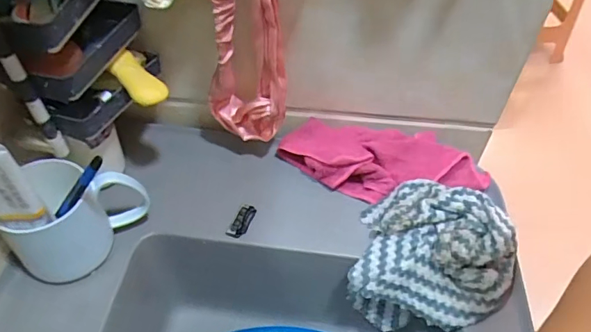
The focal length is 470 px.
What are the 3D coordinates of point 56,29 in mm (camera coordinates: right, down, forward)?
(-185, -106, 365)

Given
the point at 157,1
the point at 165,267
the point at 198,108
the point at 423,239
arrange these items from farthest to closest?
the point at 198,108 > the point at 165,267 > the point at 423,239 > the point at 157,1

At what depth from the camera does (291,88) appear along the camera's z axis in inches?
21.83

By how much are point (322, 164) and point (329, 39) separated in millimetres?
134

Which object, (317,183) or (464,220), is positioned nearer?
(464,220)

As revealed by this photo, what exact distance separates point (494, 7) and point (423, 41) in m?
0.072

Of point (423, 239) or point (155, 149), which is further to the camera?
point (155, 149)

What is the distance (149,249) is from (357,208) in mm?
229

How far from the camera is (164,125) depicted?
0.580 meters

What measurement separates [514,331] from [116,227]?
41.3cm

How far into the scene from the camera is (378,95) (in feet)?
1.797

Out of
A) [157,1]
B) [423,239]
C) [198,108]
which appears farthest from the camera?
[198,108]

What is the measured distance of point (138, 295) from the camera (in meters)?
0.531

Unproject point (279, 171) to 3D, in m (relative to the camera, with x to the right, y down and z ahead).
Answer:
(-0.020, 0.007, 0.565)

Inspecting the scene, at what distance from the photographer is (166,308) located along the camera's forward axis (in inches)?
21.63

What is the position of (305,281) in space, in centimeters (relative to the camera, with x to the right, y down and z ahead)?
(1.1, 12.8, 51.9)

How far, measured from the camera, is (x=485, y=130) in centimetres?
57.1

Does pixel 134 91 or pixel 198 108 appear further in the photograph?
pixel 198 108

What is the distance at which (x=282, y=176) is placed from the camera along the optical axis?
0.562 metres

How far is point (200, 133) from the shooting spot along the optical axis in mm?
589

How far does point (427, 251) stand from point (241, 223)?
19.1cm

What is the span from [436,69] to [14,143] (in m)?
0.433

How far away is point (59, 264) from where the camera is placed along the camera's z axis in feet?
1.409
